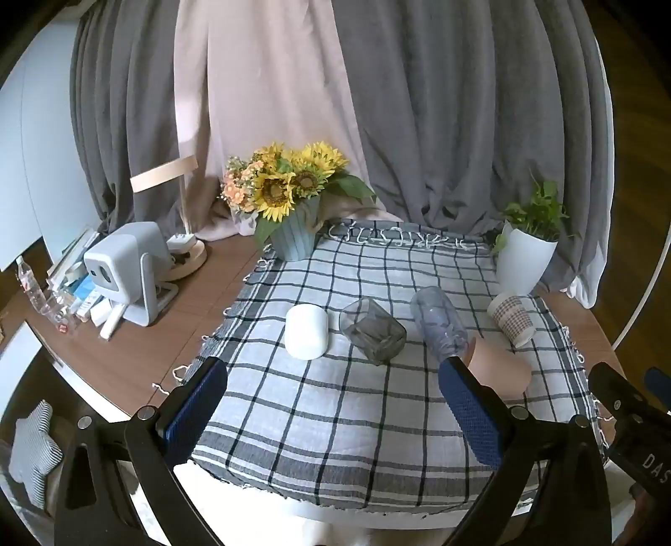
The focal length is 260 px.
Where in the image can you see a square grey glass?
(373, 330)

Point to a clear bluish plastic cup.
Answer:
[437,324]

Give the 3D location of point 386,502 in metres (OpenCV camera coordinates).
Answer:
(0.062, 0.247, 0.211)

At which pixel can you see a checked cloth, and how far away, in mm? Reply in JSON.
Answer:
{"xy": [335, 402], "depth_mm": 325}

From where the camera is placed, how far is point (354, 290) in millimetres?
521

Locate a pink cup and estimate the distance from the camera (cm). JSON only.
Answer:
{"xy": [499, 370], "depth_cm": 28.3}

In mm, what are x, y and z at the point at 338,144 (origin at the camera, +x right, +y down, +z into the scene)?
(14, -339, 558)

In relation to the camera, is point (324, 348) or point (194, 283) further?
point (194, 283)

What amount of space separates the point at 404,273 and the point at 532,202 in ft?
1.08

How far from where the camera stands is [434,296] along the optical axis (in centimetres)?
40.0

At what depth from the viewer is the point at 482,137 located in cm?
42.6

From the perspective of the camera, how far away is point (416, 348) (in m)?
0.40

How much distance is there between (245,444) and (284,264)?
0.42 metres

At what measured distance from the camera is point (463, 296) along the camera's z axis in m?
0.50

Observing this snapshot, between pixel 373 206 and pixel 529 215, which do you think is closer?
pixel 529 215

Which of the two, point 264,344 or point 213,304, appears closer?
point 264,344

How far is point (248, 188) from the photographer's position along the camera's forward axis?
1.412 ft

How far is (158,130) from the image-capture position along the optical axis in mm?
561

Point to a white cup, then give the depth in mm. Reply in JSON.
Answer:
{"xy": [305, 330], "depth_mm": 362}

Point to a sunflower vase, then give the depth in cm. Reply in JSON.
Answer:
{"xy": [293, 240], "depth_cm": 57.8}

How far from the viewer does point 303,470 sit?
0.25 m

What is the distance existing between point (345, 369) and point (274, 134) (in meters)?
0.56

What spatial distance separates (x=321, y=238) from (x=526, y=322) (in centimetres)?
54.4
